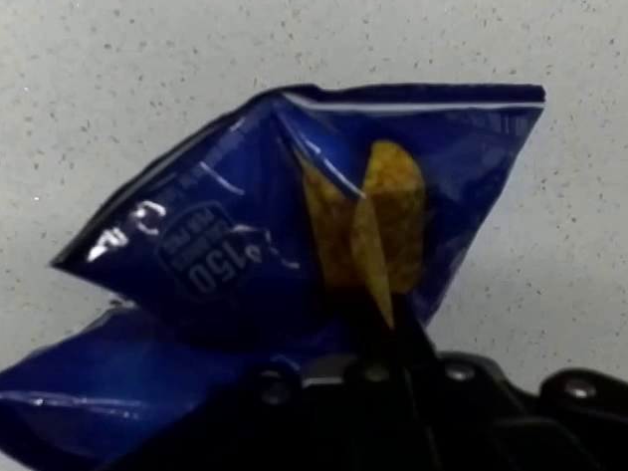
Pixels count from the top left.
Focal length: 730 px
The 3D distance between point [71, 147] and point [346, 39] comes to 5.7 inches.
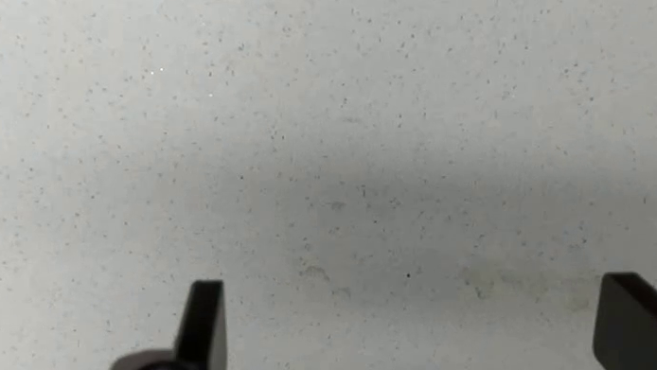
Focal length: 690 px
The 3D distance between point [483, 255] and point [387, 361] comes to 4.9 inches.
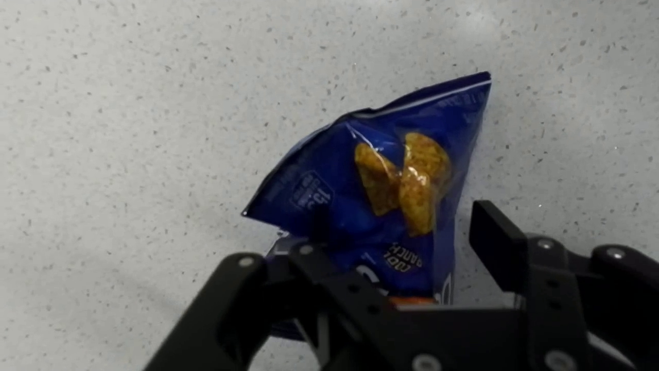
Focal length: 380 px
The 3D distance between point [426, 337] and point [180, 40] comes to 7.8 inches.
